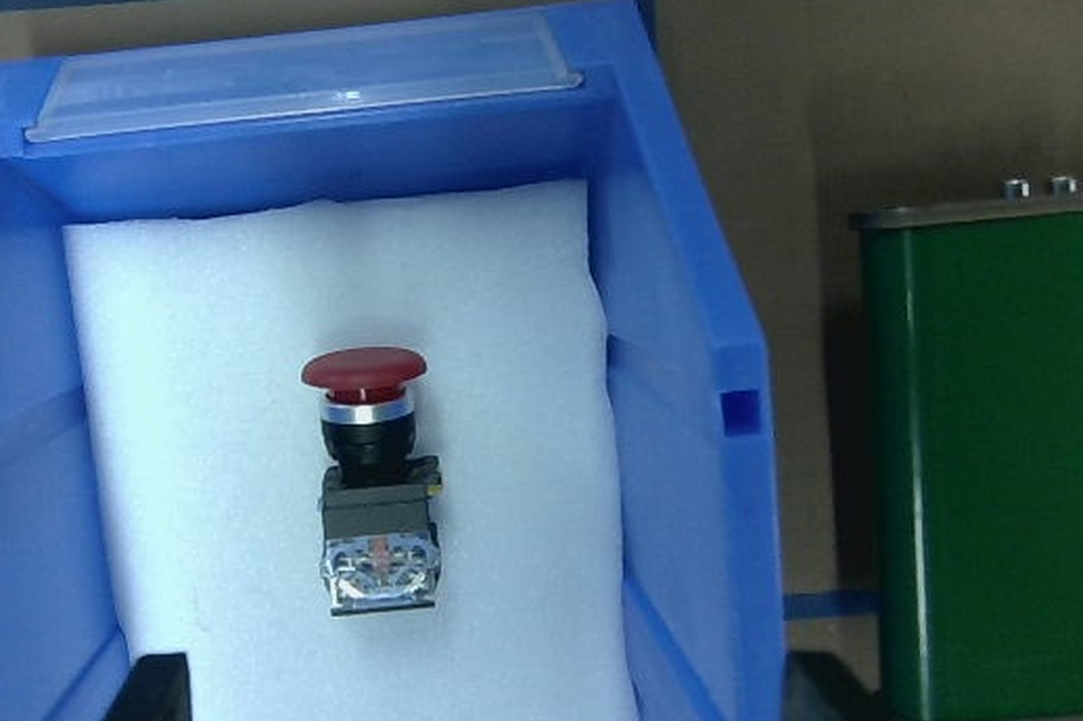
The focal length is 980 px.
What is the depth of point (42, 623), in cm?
27.9
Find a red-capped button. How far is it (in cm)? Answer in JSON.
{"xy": [356, 373], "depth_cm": 30.0}
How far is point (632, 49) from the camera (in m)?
0.279
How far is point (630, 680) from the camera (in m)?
0.334
